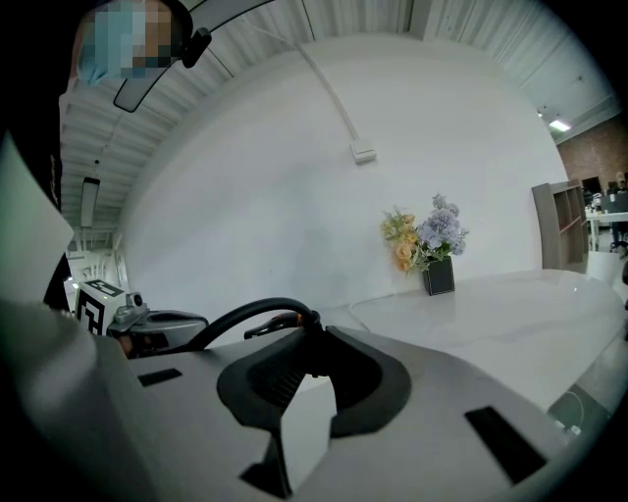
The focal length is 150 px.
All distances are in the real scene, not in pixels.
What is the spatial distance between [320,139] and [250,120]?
0.49 m

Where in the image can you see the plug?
(309, 322)

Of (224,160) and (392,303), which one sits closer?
(392,303)

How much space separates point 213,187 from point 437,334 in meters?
1.13

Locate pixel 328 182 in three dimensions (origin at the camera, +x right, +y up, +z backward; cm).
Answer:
(5.2, 28.7, -58.7)

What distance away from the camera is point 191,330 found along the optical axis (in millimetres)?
143

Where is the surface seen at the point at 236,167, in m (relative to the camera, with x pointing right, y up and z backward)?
(-0.425, 0.454, -0.682)

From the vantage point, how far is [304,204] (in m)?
0.61

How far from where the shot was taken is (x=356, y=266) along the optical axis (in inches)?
22.72

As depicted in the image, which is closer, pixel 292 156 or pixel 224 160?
pixel 292 156

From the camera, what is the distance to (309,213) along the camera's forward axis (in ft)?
2.00

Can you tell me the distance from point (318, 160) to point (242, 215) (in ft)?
1.45

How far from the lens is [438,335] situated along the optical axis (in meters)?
0.25

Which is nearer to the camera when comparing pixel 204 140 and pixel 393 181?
pixel 393 181

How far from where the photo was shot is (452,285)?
38.8cm

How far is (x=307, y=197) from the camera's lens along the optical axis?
1.993 feet

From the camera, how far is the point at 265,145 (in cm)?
64.4

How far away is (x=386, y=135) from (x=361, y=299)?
725 millimetres
